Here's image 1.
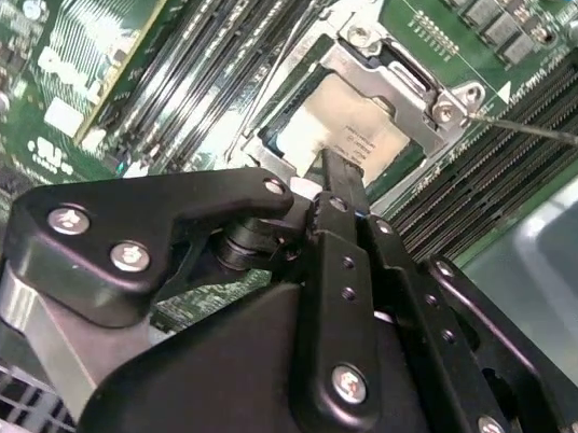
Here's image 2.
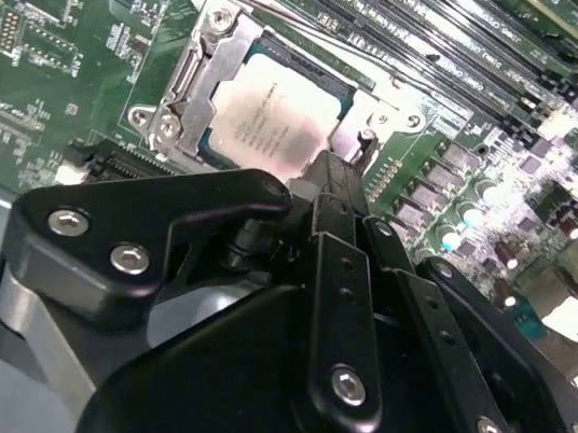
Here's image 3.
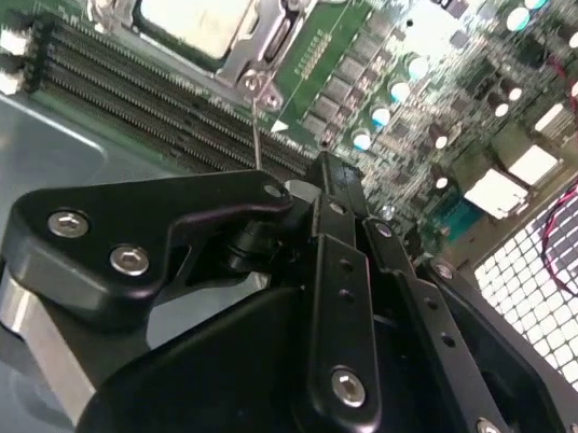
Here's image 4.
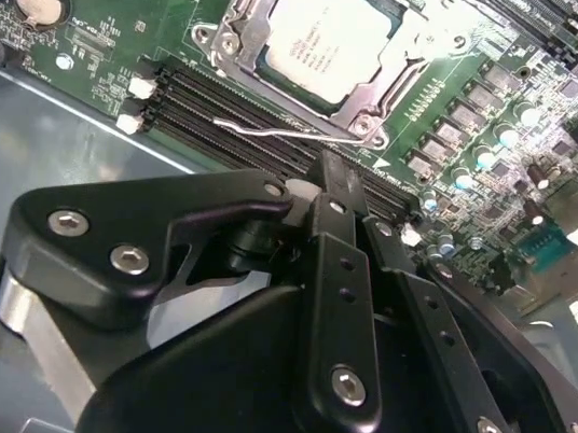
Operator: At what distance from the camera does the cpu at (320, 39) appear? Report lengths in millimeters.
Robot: 173
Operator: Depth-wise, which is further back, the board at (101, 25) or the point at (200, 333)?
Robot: board at (101, 25)
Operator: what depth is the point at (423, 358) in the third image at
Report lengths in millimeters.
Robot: 81
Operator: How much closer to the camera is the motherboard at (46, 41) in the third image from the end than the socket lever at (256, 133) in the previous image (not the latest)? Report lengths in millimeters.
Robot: 47
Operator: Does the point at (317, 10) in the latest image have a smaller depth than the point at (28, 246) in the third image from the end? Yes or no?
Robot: No.
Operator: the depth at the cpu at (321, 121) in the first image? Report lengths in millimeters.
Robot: 169
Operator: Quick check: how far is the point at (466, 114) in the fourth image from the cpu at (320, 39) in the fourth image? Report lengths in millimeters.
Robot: 73
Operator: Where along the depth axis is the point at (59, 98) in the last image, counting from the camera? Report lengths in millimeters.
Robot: 211
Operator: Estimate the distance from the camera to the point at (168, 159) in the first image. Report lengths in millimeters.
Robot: 185
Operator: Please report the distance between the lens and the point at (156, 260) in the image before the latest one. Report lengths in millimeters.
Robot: 76
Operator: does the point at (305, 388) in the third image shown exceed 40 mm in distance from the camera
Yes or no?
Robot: Yes.
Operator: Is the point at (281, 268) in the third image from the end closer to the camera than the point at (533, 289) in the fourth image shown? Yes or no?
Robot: Yes.
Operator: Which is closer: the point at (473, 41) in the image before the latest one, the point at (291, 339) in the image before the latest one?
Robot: point at (291, 339) in the image before the latest one
